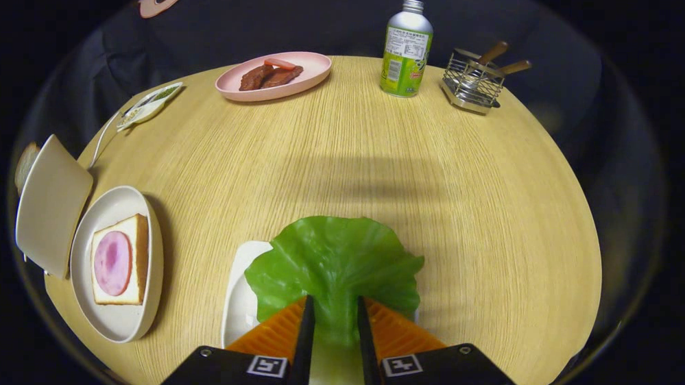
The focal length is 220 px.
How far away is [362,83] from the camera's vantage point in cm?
31.5

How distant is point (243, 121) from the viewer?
27.0 cm

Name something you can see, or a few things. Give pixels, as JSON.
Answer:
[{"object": "cream plate", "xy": [118, 324]}, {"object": "slice", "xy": [25, 164]}]

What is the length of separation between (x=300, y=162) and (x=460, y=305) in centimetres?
21.1

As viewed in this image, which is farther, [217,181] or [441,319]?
[217,181]

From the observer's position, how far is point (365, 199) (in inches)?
7.82

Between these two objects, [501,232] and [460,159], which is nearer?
[501,232]

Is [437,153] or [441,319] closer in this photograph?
[441,319]

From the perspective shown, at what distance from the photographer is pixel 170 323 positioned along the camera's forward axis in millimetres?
120

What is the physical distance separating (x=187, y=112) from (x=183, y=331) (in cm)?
38.2

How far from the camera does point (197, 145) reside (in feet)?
0.813

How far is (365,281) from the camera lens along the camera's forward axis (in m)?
0.135

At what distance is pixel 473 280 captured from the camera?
15.2cm

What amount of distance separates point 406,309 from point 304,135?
221mm

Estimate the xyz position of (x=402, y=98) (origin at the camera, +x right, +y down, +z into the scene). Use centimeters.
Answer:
(8.7, -15.6, 29.1)

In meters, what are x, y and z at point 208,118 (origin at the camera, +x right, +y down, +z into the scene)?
(-0.204, -0.136, 0.284)

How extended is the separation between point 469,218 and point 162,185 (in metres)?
0.339

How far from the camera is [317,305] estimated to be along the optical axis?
0.127 metres
